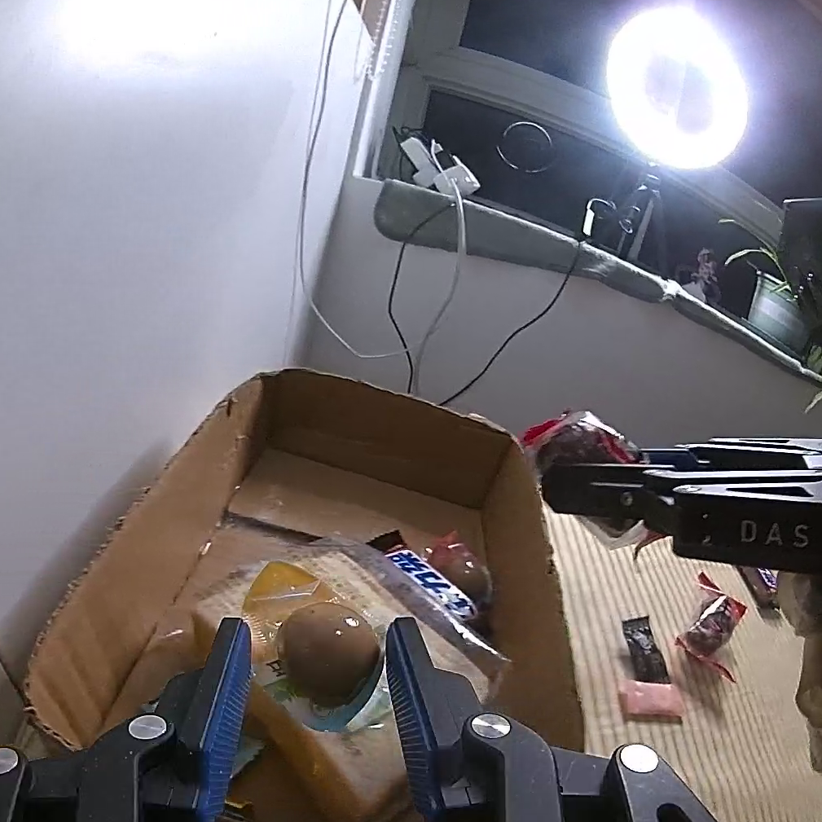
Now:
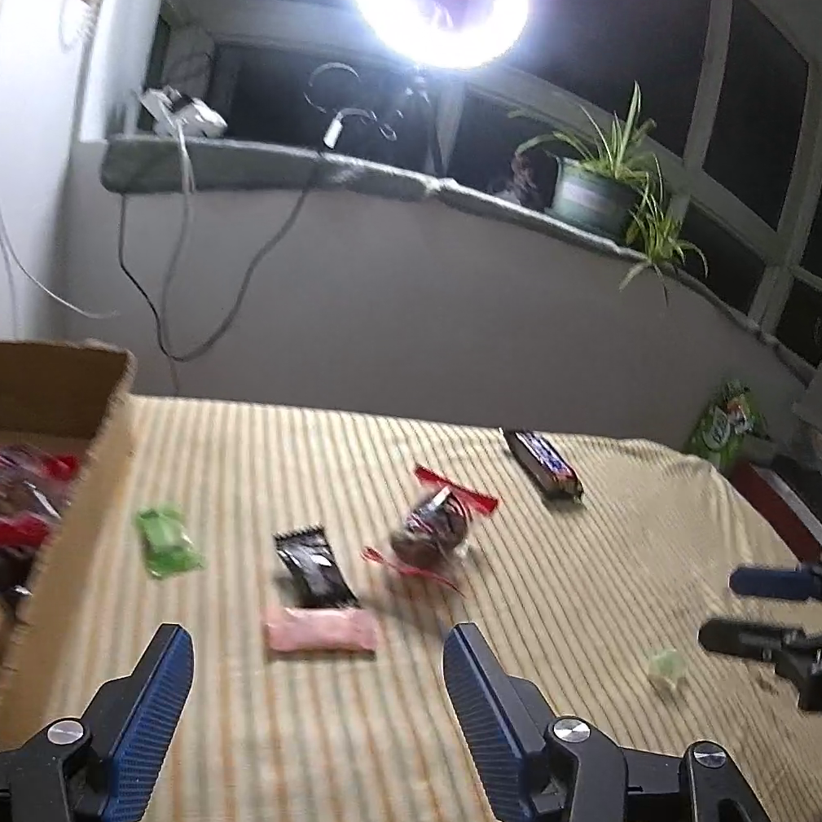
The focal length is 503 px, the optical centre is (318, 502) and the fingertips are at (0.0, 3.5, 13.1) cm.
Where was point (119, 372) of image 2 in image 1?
[505, 450]
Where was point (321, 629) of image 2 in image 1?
[656, 699]
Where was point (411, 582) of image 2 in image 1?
[695, 666]
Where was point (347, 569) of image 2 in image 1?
[663, 651]
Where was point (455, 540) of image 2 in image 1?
[727, 637]
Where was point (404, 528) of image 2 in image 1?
[698, 624]
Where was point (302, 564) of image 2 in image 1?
[641, 645]
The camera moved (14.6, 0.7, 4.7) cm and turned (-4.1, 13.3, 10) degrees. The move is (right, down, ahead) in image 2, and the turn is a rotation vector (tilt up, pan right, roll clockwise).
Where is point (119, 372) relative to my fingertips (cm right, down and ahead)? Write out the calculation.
In image 1: (505, 450)
Lens distortion: too large to triangulate
Depth by eye ≈ 26.8 cm
Right of the camera ≈ -11.6 cm
Down from the camera ≈ -7.5 cm
Offset = (right, down, depth) − fingertips = (-11.6, -7.5, 26.8) − (0.0, 3.5, 13.1) = (-11.6, -11.0, 13.7) cm
Would closing now pinch that exact spot? no
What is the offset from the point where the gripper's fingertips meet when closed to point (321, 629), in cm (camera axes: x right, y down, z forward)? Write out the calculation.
In image 1: (656, 699)
Lens distortion: too large to triangulate
Depth by eye ≈ 22.0 cm
Right of the camera = (x − centre x) × depth ÷ focal length = (321 − 318) × 22.0 ÷ 503 = 0.1 cm
Down from the camera = (y − centre y) × depth ÷ focal length = (629 − 502) × 22.0 ÷ 503 = 5.6 cm
Offset = (right, down, depth) − fingertips = (0.1, 5.6, 22.0) − (0.0, 3.5, 13.1) = (0.1, 2.1, 8.9) cm
Would closing now pinch that exact spot? no
